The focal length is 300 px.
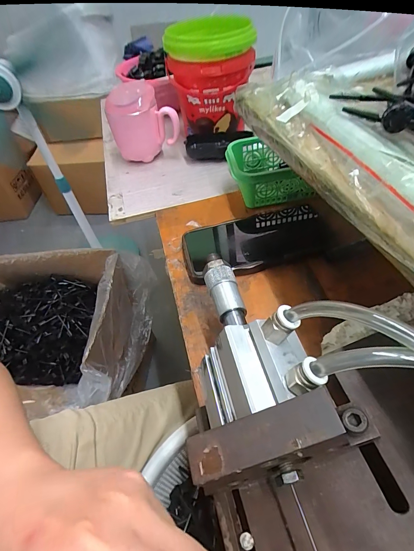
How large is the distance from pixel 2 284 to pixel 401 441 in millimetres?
1027

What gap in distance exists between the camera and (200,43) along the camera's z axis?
408 millimetres

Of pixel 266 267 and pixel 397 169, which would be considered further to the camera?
pixel 266 267

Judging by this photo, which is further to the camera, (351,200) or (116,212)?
(116,212)

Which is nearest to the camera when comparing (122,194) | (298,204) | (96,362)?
(298,204)

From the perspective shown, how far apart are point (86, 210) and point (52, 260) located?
977 millimetres

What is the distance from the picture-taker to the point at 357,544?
0.495 feet

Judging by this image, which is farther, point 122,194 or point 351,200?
point 122,194

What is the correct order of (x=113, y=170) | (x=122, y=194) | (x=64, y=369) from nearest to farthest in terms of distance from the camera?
1. (x=122, y=194)
2. (x=113, y=170)
3. (x=64, y=369)

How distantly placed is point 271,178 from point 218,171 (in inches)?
4.93

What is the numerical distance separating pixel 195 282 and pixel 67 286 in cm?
65.3

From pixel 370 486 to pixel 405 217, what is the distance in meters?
0.144

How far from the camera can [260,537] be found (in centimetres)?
16.8

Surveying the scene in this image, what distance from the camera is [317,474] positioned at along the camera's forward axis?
171 millimetres

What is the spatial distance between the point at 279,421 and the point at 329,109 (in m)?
0.218

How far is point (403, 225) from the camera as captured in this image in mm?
150

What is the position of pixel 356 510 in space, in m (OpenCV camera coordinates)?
(0.079, 0.125, 0.158)

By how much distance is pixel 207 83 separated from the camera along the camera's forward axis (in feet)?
1.419

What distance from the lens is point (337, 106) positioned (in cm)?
21.8

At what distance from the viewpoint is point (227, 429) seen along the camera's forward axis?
13.9 cm

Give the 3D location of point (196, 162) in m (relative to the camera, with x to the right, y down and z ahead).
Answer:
(-0.017, -0.182, 0.480)

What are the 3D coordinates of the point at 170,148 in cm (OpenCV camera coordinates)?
(-6.2, -21.5, 50.5)

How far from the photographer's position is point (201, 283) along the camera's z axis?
0.319 m
